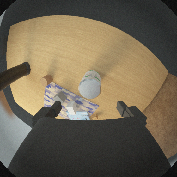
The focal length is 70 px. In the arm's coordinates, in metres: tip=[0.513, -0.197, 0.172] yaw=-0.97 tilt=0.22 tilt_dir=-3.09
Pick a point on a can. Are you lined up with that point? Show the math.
Can: pixel (90, 85)
Going straight down, the gripper lands at: (94, 70)
Gap right in the picture ≈ -0.008 m
Gap up in the picture ≈ -0.020 m
Picture right, in the arm's axes = (cos(yaw), sin(yaw)) = (cos(-0.97), sin(-0.97)) = (0.565, -0.825)
Picture up, in the arm's axes = (-sin(yaw), cos(yaw)) = (0.825, 0.565)
Move = gap right × picture right + gap up × picture up = -0.008 × (0.565, -0.825) + (-0.020) × (0.825, 0.565) = (-0.021, -0.005) m
Goal = tip + move = (0.513, -0.197) + (-0.021, -0.005) = (0.492, -0.202) m
Distance to move = √((-0.021)² + (-0.005)²) = 0.022 m
Lined up (within 0.02 m)? 0.022 ≥ 0.02, so no
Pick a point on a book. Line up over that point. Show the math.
Book: pixel (79, 115)
Going straight down, the gripper lands at: (94, 70)
Gap right in the picture ≈ -0.090 m
Gap up in the picture ≈ -0.290 m
Picture right, in the arm's axes = (cos(yaw), sin(yaw)) = (cos(-0.97), sin(-0.97)) = (0.565, -0.825)
Picture up, in the arm's axes = (-sin(yaw), cos(yaw)) = (0.825, 0.565)
Move = gap right × picture right + gap up × picture up = -0.090 × (0.565, -0.825) + (-0.290) × (0.825, 0.565) = (-0.290, -0.090) m
Goal = tip + move = (0.513, -0.197) + (-0.290, -0.090) = (0.223, -0.287) m
Distance to move = √((-0.290)² + (-0.090)²) = 0.304 m
Already lined up (within 0.02 m)? 0.304 ≥ 0.02, so no
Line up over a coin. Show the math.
Coin: pixel (80, 99)
Going straight down, the gripper lands at: (94, 70)
Gap right in the picture ≈ -0.070 m
Gap up in the picture ≈ -0.157 m
Picture right, in the arm's axes = (cos(yaw), sin(yaw)) = (cos(-0.97), sin(-0.97)) = (0.565, -0.825)
Picture up, in the arm's axes = (-sin(yaw), cos(yaw)) = (0.825, 0.565)
Move = gap right × picture right + gap up × picture up = -0.070 × (0.565, -0.825) + (-0.157) × (0.825, 0.565) = (-0.169, -0.031) m
Goal = tip + move = (0.513, -0.197) + (-0.169, -0.031) = (0.344, -0.228) m
Distance to move = √((-0.169)² + (-0.031)²) = 0.172 m
Already lined up (within 0.02 m)? 0.172 ≥ 0.02, so no
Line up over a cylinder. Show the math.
Cylinder: pixel (46, 80)
Going straight down, the gripper lands at: (94, 70)
Gap right in the picture ≈ -0.219 m
Gap up in the picture ≈ -0.031 m
Picture right, in the arm's axes = (cos(yaw), sin(yaw)) = (cos(-0.97), sin(-0.97)) = (0.565, -0.825)
Picture up, in the arm's axes = (-sin(yaw), cos(yaw)) = (0.825, 0.565)
Move = gap right × picture right + gap up × picture up = -0.219 × (0.565, -0.825) + (-0.031) × (0.825, 0.565) = (-0.149, 0.163) m
Goal = tip + move = (0.513, -0.197) + (-0.149, 0.163) = (0.364, -0.034) m
Distance to move = √((-0.149)² + 0.163²) = 0.221 m
Already lined up (within 0.02 m)? 0.221 ≥ 0.02, so no
